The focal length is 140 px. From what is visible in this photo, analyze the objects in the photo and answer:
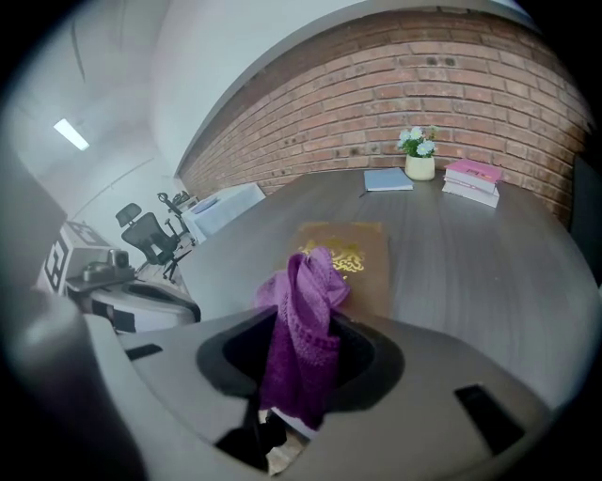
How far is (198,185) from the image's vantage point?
2137 millimetres

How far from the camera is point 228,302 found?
0.229 m

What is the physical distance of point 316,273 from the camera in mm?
101

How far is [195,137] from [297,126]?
1268mm

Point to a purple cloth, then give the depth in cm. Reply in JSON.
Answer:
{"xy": [306, 311], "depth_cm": 8.7}

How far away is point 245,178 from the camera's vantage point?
1217mm

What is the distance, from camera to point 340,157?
64.9cm

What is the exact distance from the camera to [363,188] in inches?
17.39

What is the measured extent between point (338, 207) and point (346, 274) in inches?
10.53

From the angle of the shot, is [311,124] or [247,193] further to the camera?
[247,193]

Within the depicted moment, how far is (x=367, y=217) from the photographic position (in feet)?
1.021

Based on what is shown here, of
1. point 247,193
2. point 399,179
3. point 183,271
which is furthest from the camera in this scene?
point 247,193

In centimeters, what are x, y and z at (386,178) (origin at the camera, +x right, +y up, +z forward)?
(30.8, 21.2, 43.7)

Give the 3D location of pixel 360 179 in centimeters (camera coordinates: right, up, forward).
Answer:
(24.1, 22.7, 51.0)

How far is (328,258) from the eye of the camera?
0.111 metres

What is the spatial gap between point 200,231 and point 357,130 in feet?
3.600

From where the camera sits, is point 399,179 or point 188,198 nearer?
point 399,179

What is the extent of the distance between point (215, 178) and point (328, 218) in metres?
1.797
